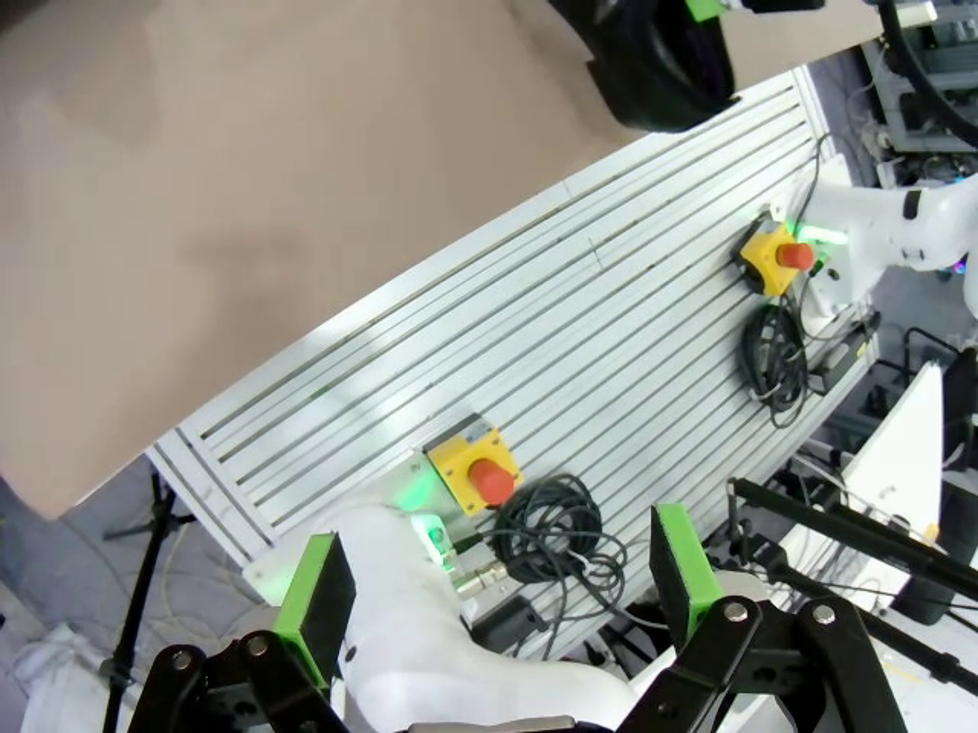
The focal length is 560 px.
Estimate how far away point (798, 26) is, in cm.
51.3
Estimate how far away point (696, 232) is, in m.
0.678
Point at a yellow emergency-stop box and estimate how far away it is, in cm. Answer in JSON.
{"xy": [469, 443], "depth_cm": 56.0}
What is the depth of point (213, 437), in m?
0.507
